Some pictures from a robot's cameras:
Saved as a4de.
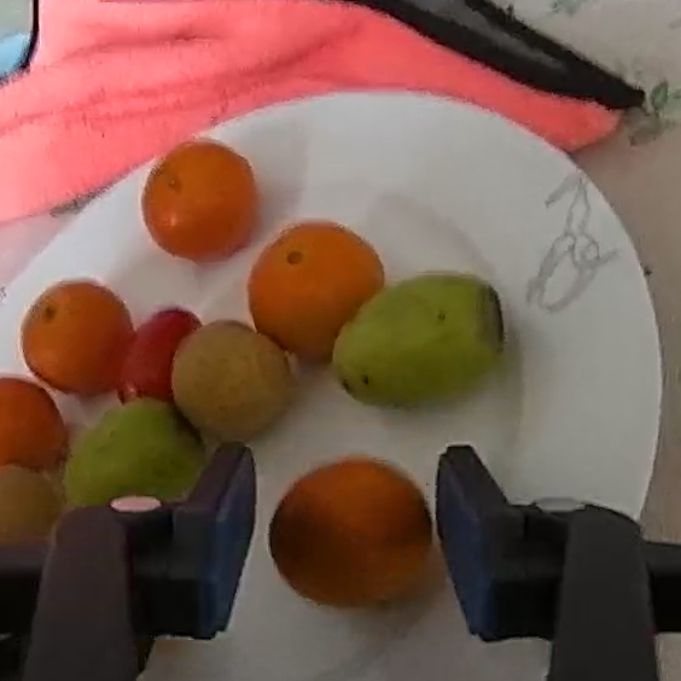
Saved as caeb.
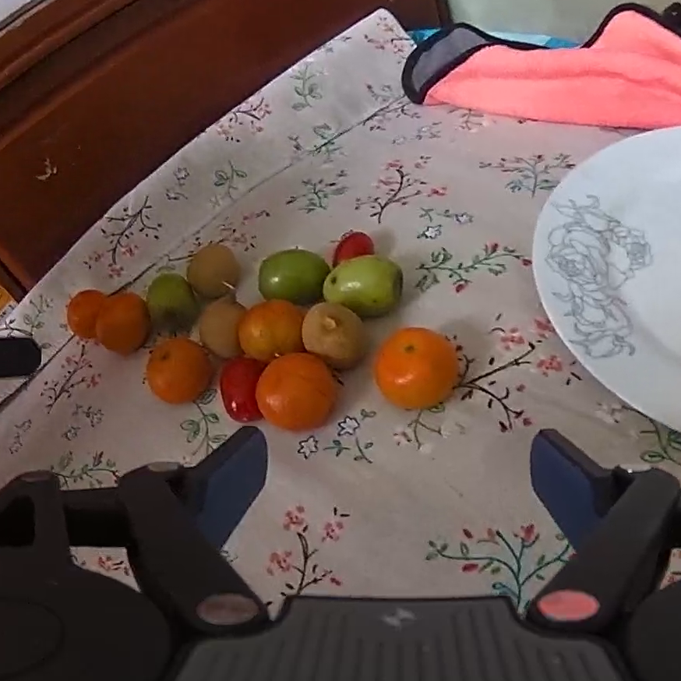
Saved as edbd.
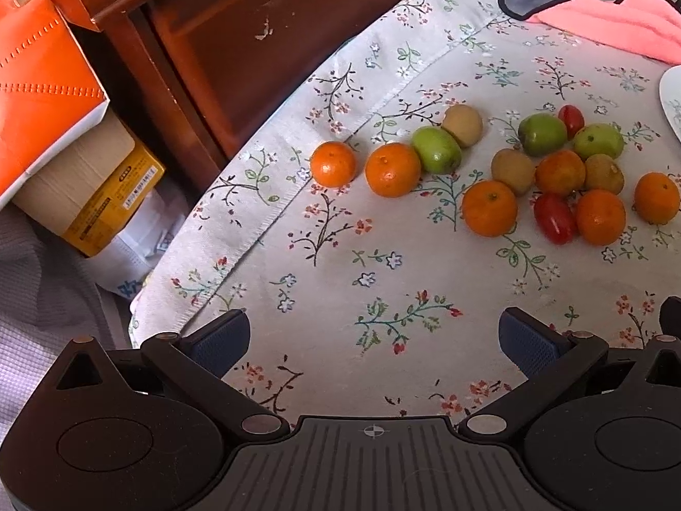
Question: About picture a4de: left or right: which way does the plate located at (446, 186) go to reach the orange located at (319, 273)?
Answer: Left.

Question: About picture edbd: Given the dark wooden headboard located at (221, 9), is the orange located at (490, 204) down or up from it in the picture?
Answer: Down.

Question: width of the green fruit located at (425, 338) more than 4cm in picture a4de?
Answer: No.

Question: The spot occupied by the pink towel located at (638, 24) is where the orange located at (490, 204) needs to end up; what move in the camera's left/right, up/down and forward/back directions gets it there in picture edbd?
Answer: 21.2cm to the right, then 19.5cm up, then 9.1cm forward.

